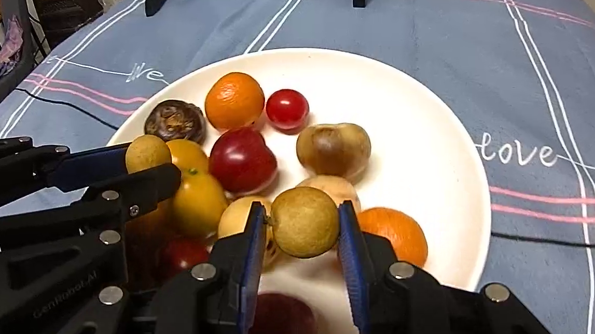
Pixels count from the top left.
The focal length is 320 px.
Prompt: Confirm or deny: the orange located at (234,102) is wider than 0.09m. Reply YES or NO.
Response: NO

Prompt: Is it the smaller yellow fruit located at (148,150) or the orange located at (234,102) that's closer to the camera? Answer in a sentence.
Response: Of the smaller yellow fruit located at (148,150) and the orange located at (234,102), the camera is closer to the smaller yellow fruit.

Prompt: What's the camera's distance to the plate located at (425,169)? Answer in a sentence.
Response: Seen from the camera, the plate located at (425,169) lies at a depth of 0.20m.

